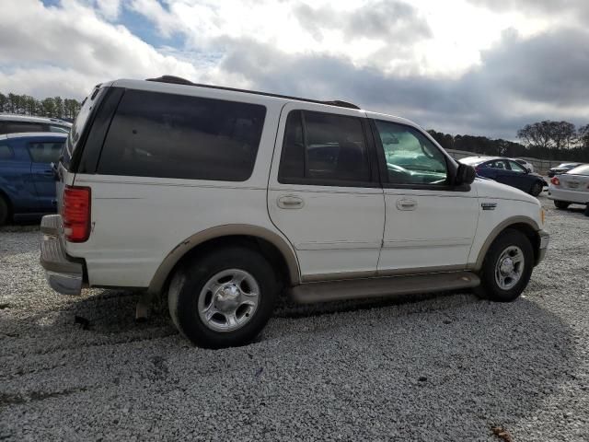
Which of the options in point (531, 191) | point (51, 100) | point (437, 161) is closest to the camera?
point (437, 161)

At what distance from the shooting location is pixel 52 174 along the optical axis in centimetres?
724

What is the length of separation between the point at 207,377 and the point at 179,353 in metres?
0.41

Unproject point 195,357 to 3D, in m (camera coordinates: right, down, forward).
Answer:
(-0.71, 0.98, 3.15)

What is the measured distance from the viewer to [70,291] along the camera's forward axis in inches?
115

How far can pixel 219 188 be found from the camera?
311 centimetres

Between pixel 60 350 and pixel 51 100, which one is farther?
pixel 51 100

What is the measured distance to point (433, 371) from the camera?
3152 millimetres

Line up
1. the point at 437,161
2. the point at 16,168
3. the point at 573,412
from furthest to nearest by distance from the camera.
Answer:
the point at 16,168 > the point at 437,161 > the point at 573,412

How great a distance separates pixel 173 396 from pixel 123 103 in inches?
75.8

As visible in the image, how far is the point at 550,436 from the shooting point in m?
2.53

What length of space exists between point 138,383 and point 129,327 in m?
0.93

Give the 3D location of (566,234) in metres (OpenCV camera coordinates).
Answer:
(5.82, 0.29, 9.41)

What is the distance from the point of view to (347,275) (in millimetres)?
3736

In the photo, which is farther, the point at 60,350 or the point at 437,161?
the point at 437,161

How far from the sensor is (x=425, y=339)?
145 inches

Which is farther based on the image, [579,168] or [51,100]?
[51,100]

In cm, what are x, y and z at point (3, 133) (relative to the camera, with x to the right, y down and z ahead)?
(-535, -160, 808)

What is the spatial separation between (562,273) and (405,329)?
11.6ft

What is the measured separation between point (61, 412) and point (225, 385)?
0.94 m

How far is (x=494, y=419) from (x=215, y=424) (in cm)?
165

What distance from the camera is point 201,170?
10.1 feet

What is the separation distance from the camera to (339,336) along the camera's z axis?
366cm
